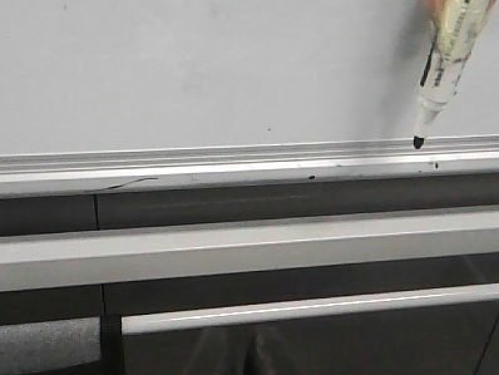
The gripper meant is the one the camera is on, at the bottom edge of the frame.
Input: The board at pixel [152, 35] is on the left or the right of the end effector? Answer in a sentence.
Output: The board at pixel [152, 35] lies to the gripper's left.
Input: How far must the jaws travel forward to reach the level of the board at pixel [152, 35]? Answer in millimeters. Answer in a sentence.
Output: The remaining forward travel before the fingers are even with the board at pixel [152, 35] is 160 millimeters.
